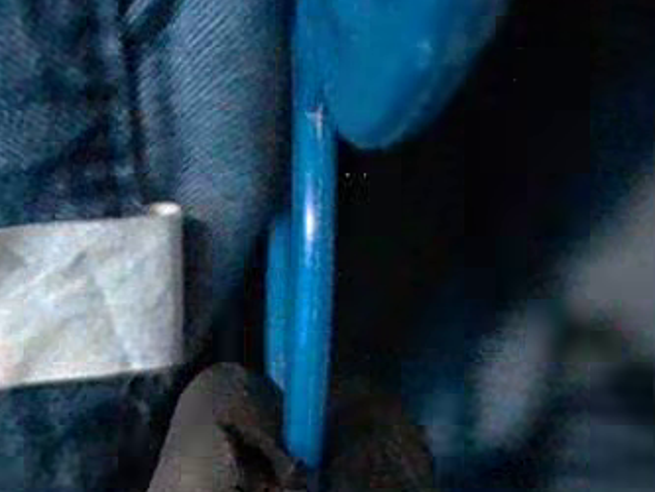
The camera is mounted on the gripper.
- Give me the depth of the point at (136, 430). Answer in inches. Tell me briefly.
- I'd estimate 4 in.
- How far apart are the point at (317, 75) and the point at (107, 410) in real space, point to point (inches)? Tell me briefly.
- roughly 2 in
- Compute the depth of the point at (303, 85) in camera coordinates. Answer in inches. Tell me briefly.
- About 3 in.
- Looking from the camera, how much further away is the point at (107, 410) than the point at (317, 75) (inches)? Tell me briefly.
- 1 in, approximately.
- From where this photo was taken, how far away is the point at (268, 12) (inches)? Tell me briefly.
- Depth: 3 in.
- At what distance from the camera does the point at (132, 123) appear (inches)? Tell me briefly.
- Its depth is about 4 in.
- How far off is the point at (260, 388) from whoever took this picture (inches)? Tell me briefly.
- It's 3 in away.
